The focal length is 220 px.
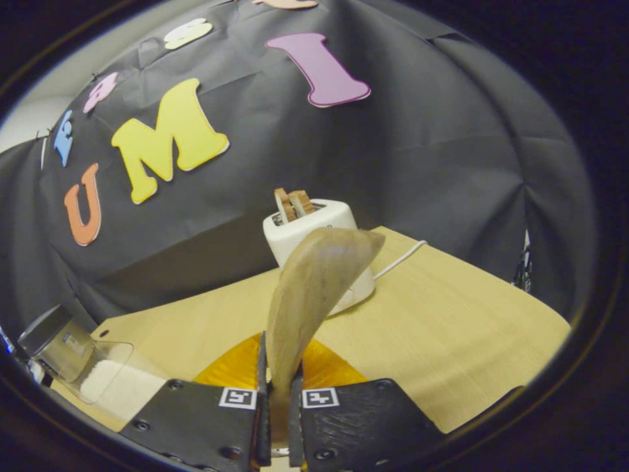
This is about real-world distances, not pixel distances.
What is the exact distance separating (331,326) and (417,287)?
0.145m

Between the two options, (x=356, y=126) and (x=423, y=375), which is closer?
(x=423, y=375)

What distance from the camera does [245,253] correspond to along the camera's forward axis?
0.515m

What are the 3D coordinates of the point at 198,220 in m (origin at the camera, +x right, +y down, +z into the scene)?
(-0.283, -0.049, 0.475)

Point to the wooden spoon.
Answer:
(320, 275)

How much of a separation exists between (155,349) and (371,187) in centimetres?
62.6

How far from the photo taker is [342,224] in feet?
0.892

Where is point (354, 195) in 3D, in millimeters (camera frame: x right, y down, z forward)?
(97, -108, 494)

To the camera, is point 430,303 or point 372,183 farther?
point 372,183

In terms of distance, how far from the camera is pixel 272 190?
469 mm

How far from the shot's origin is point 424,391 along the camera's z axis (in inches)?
5.19

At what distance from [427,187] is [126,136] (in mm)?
848

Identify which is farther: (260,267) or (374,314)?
(260,267)

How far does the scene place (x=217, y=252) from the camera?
1.658 feet

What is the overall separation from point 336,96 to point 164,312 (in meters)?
0.749

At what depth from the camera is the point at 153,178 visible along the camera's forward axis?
436mm

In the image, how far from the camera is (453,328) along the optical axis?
196mm

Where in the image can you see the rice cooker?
(51,344)

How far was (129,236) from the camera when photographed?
1.544ft

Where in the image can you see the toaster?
(313, 226)
